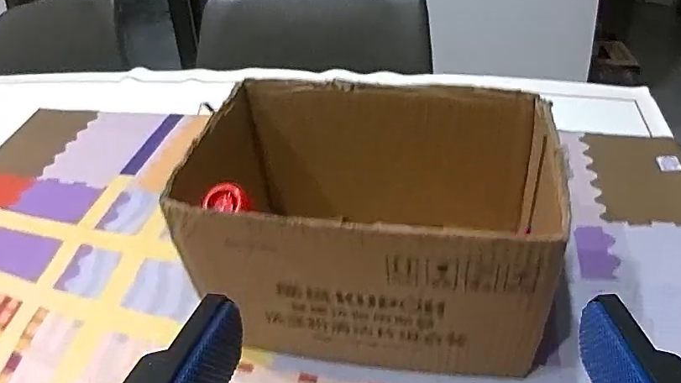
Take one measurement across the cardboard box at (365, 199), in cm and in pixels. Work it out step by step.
Real size ≈ 20.0 cm
Opposite edges: (354, 362), (374, 85)
Size in pixels = √((374 - 354)² + (362 - 85)²) = 278 px
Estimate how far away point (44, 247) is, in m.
0.442
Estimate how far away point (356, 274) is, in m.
0.282
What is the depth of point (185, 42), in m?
1.694
